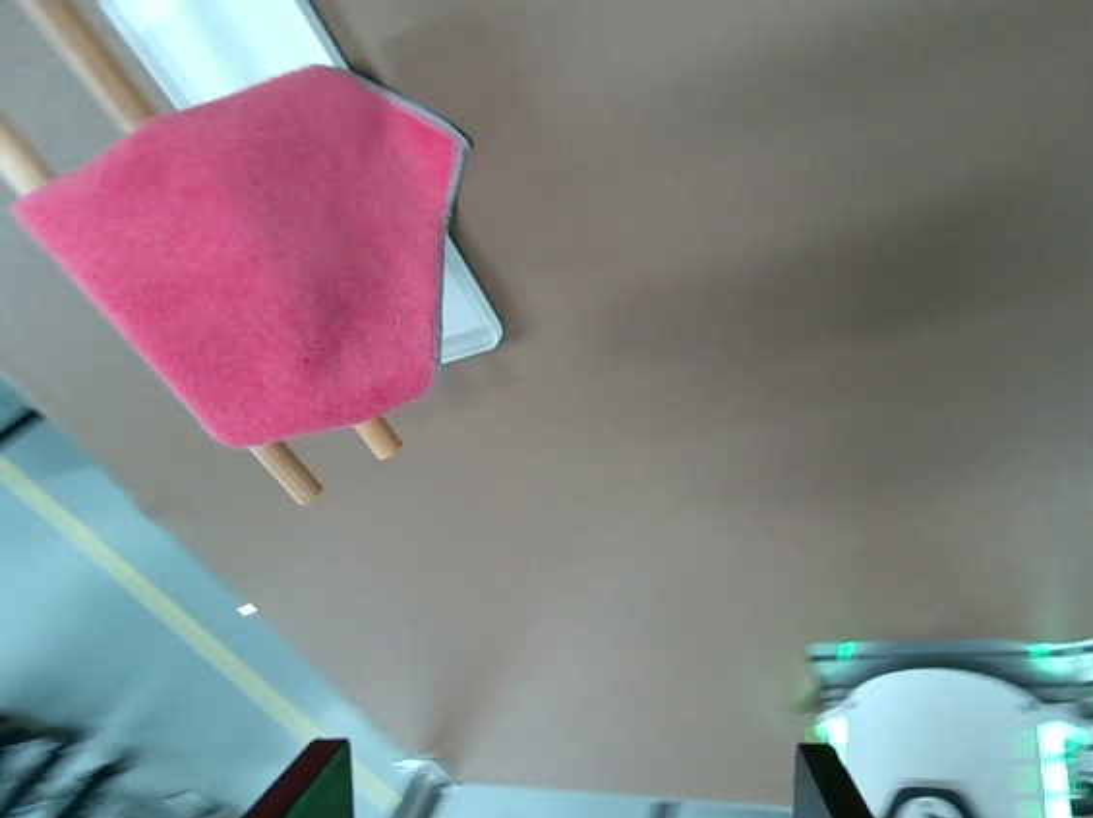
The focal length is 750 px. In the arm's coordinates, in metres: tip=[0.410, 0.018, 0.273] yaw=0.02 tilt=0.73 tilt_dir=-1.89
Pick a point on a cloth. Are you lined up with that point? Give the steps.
Cloth: at (254, 254)
Where the gripper would land if it went straight down: (766, 208)
Offset right in the image ≈ -0.206 m
Offset up in the image ≈ 0.006 m (measured parallel to the ground, though from here the point appears below the landing spot)
Image right, in the arm's axes = (cos(yaw), sin(yaw)) = (cos(0.02), sin(0.02)) = (1.000, 0.020)
Image up, in the arm's axes = (-sin(yaw), cos(yaw)) = (-0.020, 1.000)
Move = offset right * image right + offset up * image up = -0.206 * (1.000, 0.020) + 0.006 * (-0.020, 1.000) = (-0.206, 0.002) m
New position = tip + move = (0.410, 0.018) + (-0.206, 0.002) = (0.204, 0.020) m
Length of the move = sqrt((-0.206)^2 + 0.002^2) = 0.206 m
Lined up (within 0.02 m)? 0.206 >= 0.02, so no
